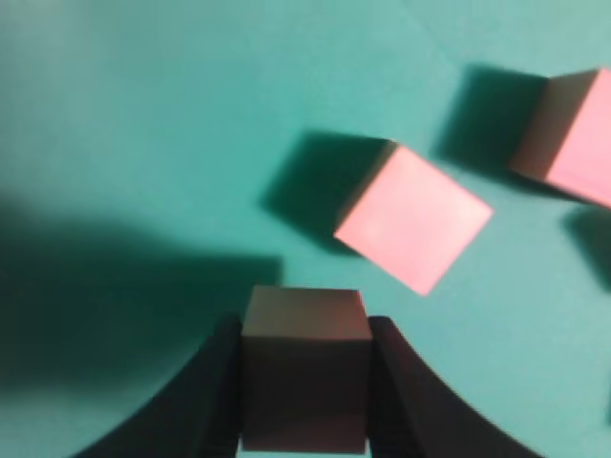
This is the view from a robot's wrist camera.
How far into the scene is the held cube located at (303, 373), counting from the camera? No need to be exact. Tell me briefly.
Looks like 105 mm.
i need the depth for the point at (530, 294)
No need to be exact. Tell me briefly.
Depth: 157 mm.
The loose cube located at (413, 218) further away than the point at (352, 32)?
no
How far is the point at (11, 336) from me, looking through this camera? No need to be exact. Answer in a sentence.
It's about 174 mm away.
